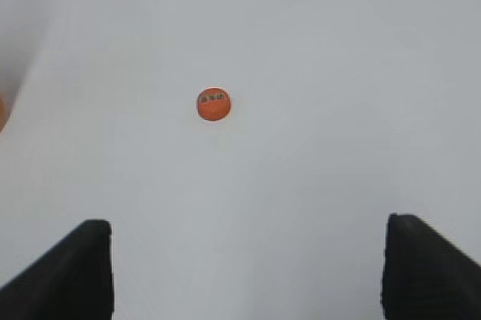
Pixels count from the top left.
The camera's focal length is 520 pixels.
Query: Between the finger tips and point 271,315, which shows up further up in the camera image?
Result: the finger tips
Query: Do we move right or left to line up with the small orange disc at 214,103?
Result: left
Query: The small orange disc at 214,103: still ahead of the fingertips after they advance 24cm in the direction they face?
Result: yes
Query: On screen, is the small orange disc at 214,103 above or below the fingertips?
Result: above
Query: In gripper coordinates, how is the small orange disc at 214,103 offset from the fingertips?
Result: 2.5cm left, 7.8cm down and 32.8cm forward
